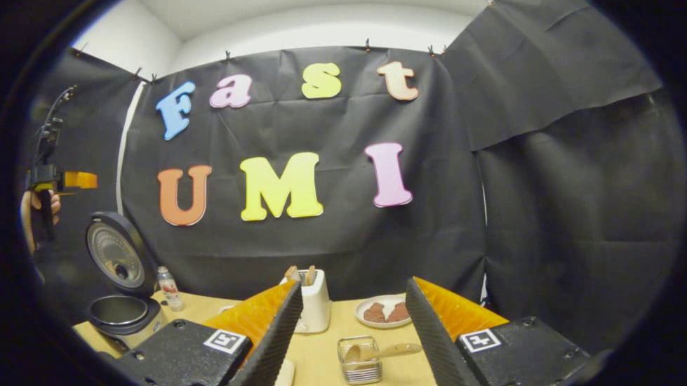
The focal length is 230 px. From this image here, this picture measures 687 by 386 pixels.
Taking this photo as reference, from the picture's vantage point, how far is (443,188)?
0.913 metres

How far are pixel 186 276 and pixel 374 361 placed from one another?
0.920m

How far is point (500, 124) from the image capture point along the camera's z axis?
2.347 feet

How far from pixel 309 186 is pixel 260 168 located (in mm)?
237

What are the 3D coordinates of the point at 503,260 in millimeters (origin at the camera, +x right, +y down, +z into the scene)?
(683, 329, 737)

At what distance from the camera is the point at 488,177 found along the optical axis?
2.760ft

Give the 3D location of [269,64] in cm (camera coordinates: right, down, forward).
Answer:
(-41.4, -80.3, 100.0)

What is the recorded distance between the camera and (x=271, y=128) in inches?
37.92

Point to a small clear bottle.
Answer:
[168, 289]

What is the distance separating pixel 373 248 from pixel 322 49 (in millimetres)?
1245

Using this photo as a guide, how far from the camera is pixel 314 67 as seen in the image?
1027 mm

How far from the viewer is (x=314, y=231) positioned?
0.887m

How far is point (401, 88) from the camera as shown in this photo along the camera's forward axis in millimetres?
999

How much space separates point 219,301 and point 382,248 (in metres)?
0.721

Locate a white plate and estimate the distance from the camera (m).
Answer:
(389, 306), 0.627 m

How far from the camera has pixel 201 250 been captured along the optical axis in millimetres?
812

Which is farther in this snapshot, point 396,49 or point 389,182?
point 396,49

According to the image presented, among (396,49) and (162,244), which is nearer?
(162,244)

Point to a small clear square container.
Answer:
[361,361]

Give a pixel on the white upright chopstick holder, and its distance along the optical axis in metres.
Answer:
[314, 298], 0.514 metres
